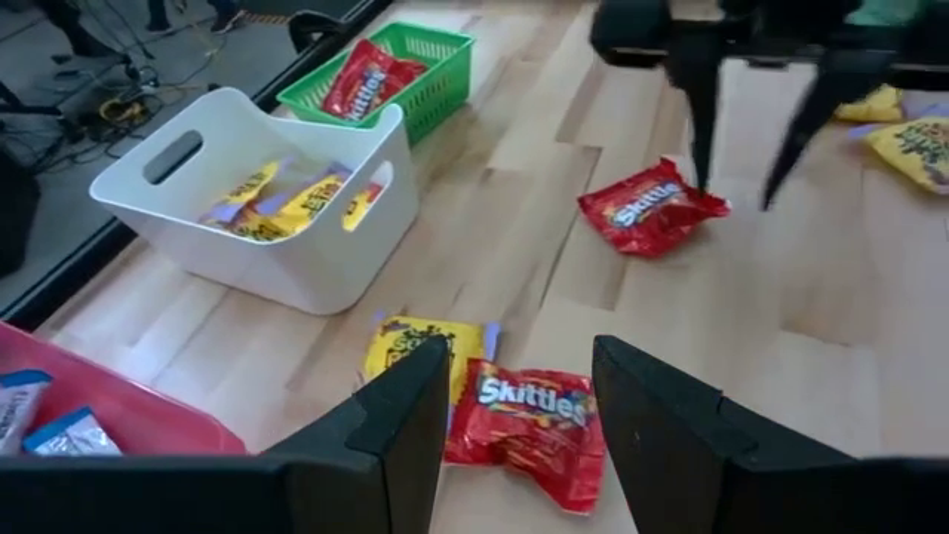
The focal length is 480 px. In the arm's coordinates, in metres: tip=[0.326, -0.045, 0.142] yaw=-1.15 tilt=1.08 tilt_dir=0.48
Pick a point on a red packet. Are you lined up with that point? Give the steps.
Red packet: pixel (650, 208)
Spot straight below the gripper: (540, 529)
Error right in the image ≈ 0.091 m
Error up in the image ≈ 0.185 m
Image right, in the arm's axes = (cos(yaw), sin(yaw)) = (cos(-1.15), sin(-1.15)) = (0.408, -0.913)
Image up, in the arm's axes = (-sin(yaw), cos(yaw)) = (0.913, 0.408)
Move = error right × image right + error up × image up = 0.091 × (0.408, -0.913) + 0.185 × (0.913, 0.408) = (0.206, -0.008) m
Target = tip + move = (0.326, -0.045) + (0.206, -0.008) = (0.532, -0.053) m
Length of the move = √(0.206² + (-0.008)²) = 0.206 m
Lined up (within 0.02 m)? 0.206 ≥ 0.02, so no
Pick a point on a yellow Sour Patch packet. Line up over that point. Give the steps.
Yellow Sour Patch packet: pixel (878, 109)
Spot straight below the gripper: (540, 529)
Error right in the image ≈ 0.269 m
Error up in the image ≈ 0.258 m
Image right, in the arm's axes = (cos(yaw), sin(yaw)) = (cos(-1.15), sin(-1.15)) = (0.408, -0.913)
Image up, in the arm's axes = (-sin(yaw), cos(yaw)) = (0.913, 0.408)
Move = error right × image right + error up × image up = 0.269 × (0.408, -0.913) + 0.258 × (0.913, 0.408) = (0.345, -0.140) m
Target = tip + move = (0.326, -0.045) + (0.345, -0.140) = (0.671, -0.185) m
Length of the move = √(0.345² + (-0.140)²) = 0.372 m
Lined up before the move (within 0.02 m)? 0.372 ≥ 0.02, so no
